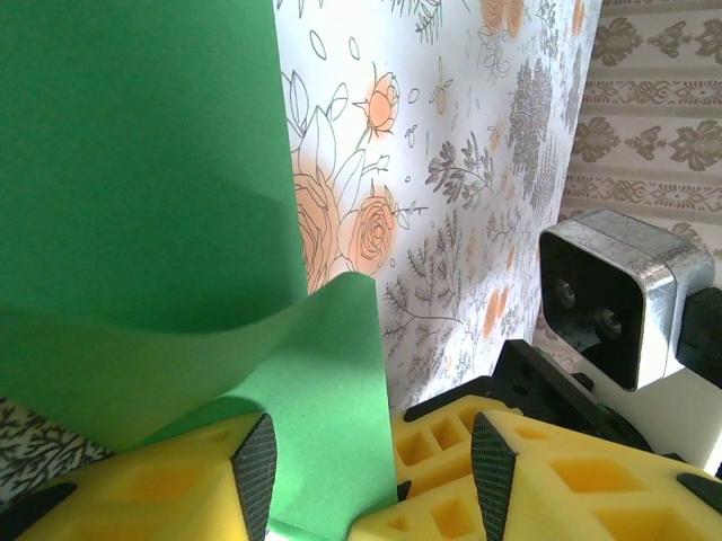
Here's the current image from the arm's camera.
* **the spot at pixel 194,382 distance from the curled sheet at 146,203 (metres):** 0.032
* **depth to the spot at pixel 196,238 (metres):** 0.072
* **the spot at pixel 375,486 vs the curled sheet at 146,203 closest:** curled sheet at 146,203
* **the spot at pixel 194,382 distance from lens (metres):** 0.075
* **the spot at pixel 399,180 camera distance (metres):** 0.149
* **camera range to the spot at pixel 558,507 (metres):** 0.057
